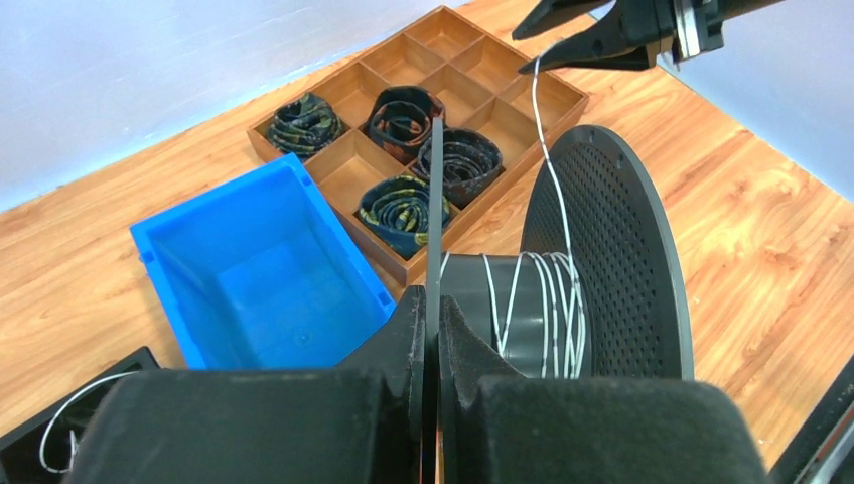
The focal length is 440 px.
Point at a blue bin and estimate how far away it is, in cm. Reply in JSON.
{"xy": [274, 296], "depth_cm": 45.5}
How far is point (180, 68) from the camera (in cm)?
50.9
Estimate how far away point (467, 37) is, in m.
0.633
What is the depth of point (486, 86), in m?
0.621
